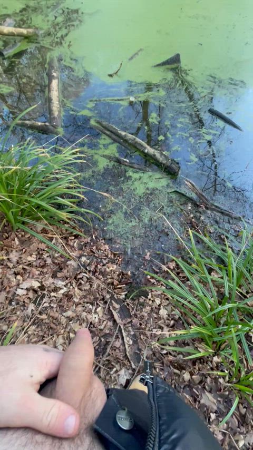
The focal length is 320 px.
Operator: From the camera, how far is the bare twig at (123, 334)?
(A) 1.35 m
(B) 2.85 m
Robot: A
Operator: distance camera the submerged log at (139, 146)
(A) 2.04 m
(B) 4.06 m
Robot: A
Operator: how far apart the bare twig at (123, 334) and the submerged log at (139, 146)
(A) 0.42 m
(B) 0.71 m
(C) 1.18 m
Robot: C
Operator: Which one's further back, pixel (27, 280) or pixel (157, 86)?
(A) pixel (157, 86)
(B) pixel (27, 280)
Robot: A
